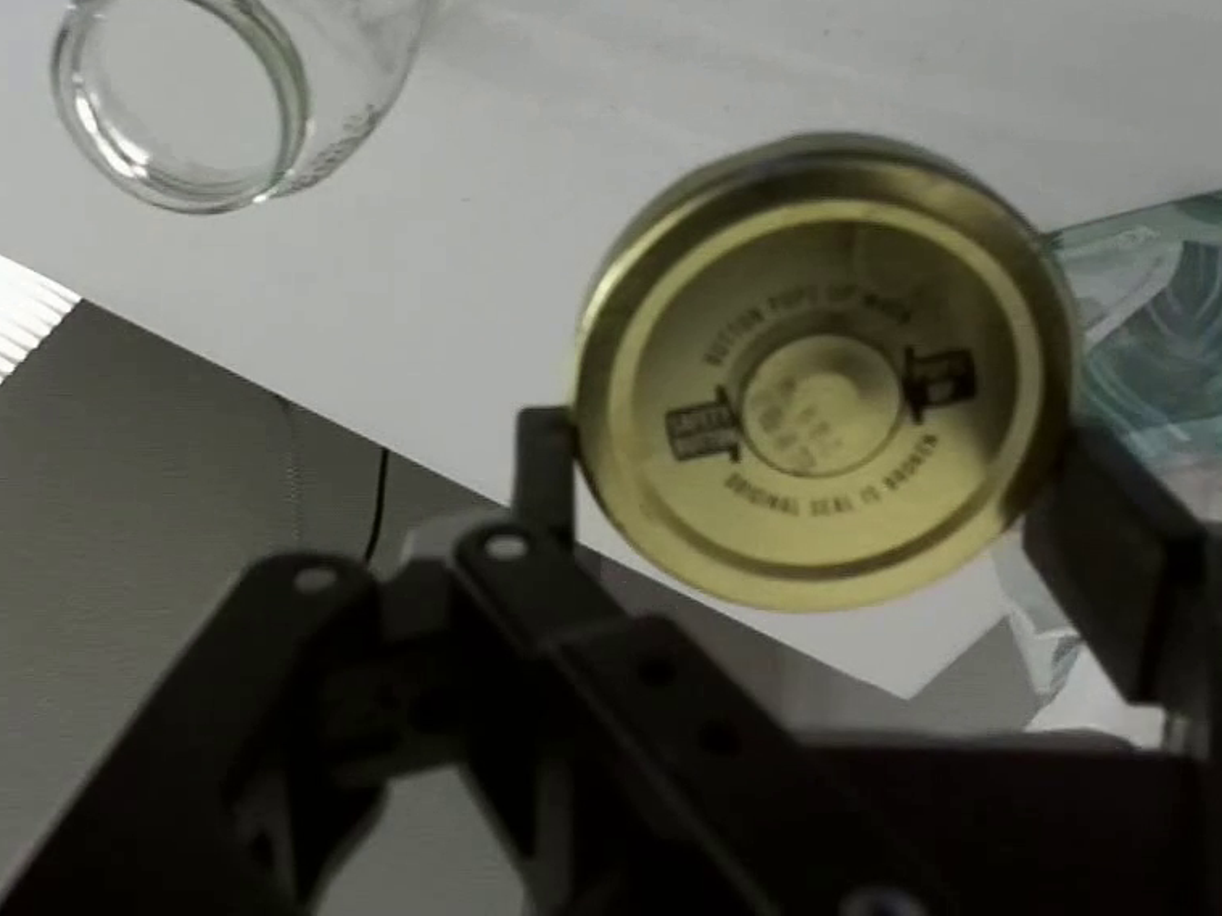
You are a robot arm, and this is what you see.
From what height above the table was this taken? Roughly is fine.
42 cm
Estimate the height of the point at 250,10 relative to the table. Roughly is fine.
17 cm
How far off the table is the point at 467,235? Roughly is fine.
0 cm
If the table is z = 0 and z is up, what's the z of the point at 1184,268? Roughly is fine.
6 cm
